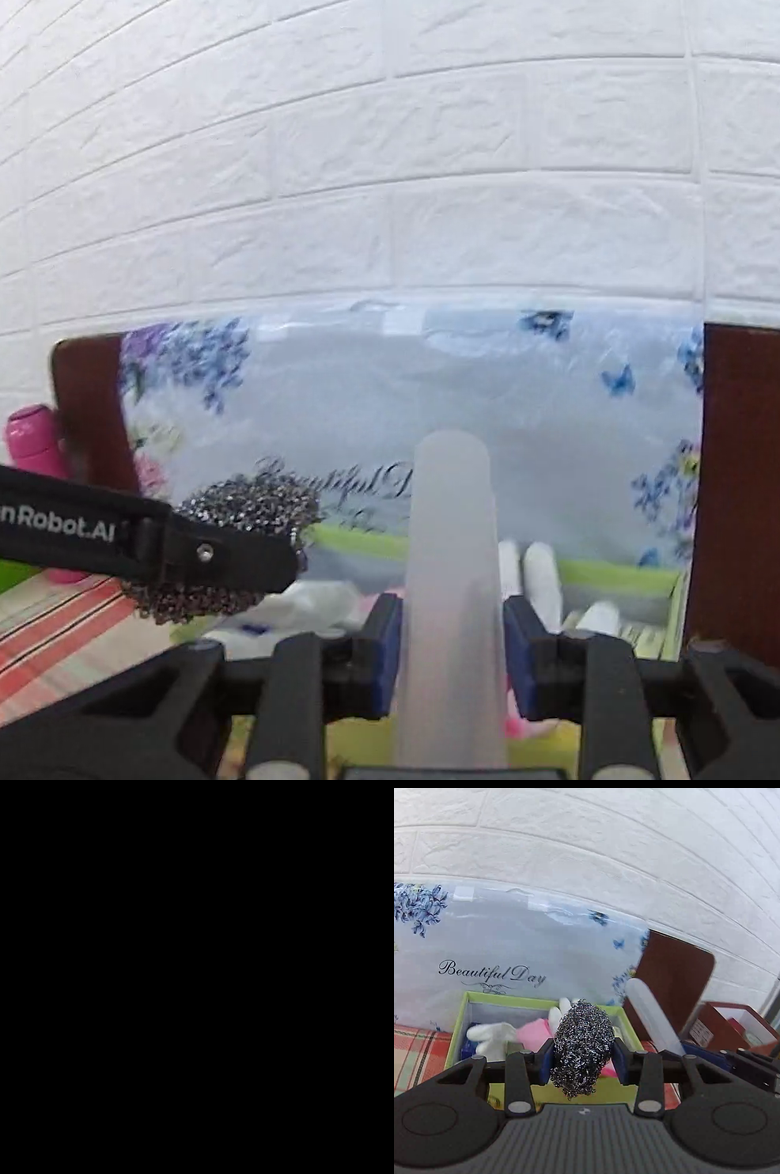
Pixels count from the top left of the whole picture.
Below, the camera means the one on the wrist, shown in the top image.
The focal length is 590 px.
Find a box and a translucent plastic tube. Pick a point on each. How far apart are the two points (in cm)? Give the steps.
Box: at (622, 579), depth ≈ 35.6 cm
Translucent plastic tube: at (453, 587), depth ≈ 14.4 cm
Difference in the image plane ≈ 11.7 cm
Depth difference = 35.6 − 14.4 = 21.2 cm
Distance = √(difference in the image plane² + depth difference²) = √(11.7² + 21.2²) = 24.2 cm
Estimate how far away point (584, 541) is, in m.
0.366
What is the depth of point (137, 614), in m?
0.483
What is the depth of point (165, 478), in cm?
49.7
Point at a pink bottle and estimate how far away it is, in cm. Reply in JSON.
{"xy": [33, 445], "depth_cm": 50.0}
